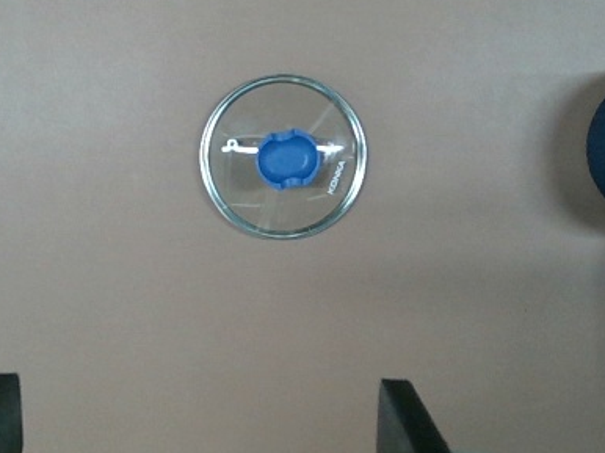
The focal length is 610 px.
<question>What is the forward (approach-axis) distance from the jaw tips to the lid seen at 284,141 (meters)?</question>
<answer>0.431</answer>
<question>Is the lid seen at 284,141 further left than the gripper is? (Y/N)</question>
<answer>N</answer>
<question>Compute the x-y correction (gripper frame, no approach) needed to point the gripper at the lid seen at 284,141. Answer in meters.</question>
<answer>right 0.054, up 0.065</answer>
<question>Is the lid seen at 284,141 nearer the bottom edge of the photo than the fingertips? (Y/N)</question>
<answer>N</answer>
